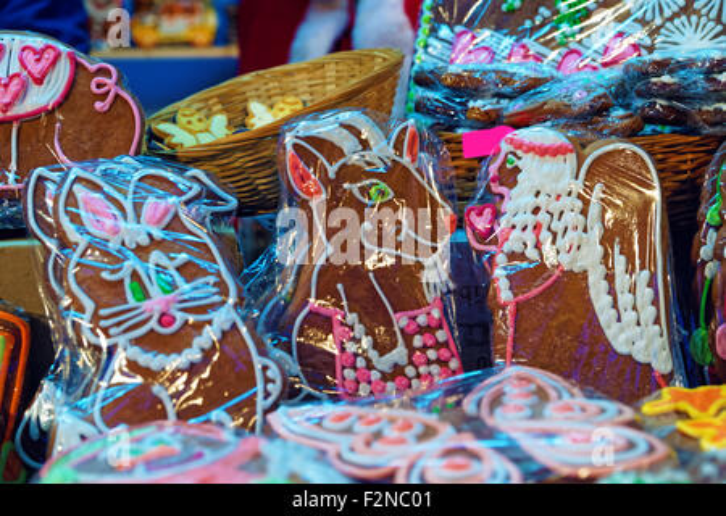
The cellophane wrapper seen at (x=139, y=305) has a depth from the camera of 64.8 cm.
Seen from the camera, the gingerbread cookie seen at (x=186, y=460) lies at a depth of 55.1 cm.
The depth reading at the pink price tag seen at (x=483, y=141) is 78.4 cm.
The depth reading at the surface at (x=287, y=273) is 71.7 cm.
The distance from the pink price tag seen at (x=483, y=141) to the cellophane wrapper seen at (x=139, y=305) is 27.5 cm.
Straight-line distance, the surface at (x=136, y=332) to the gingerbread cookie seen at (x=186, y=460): 11.6 cm.
